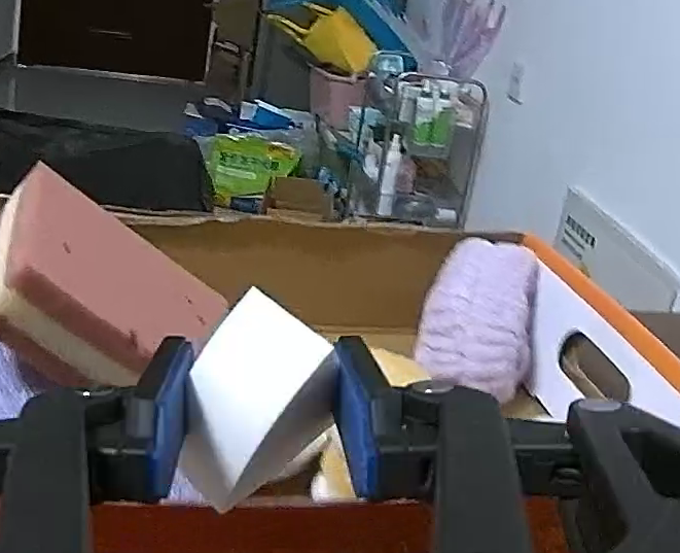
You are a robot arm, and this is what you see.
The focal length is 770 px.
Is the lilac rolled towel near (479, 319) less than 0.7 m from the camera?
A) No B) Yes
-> B)
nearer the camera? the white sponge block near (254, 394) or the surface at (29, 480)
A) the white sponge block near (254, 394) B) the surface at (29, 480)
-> B)
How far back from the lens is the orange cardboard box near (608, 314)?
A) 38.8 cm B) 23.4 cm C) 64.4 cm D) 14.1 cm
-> A)
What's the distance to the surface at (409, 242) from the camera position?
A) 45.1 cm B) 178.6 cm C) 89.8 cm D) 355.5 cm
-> A)
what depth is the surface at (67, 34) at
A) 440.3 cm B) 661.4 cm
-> A)
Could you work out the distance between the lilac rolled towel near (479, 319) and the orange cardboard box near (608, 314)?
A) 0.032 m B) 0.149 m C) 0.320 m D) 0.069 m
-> D)
